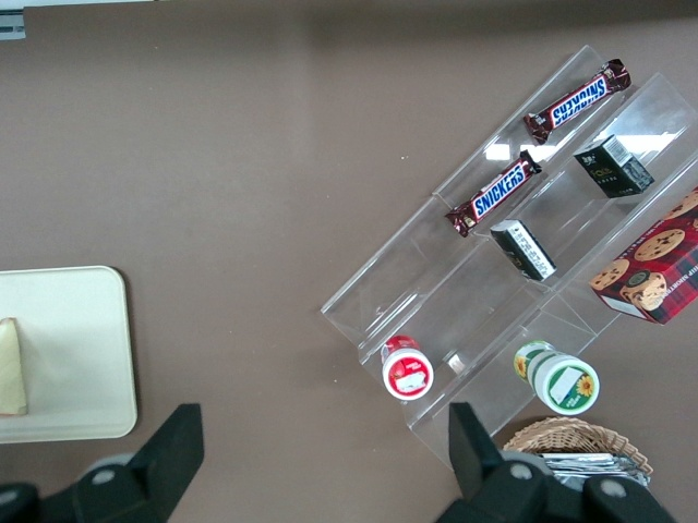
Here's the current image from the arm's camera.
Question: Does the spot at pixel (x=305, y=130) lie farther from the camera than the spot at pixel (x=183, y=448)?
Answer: Yes

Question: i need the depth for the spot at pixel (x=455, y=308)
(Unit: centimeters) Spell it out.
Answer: Sixty-one centimetres

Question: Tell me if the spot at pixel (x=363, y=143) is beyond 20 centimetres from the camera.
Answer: Yes

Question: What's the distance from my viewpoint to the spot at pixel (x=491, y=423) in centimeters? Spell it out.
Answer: Fifty-six centimetres

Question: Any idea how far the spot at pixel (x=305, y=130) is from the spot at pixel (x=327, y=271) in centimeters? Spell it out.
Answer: Twenty centimetres

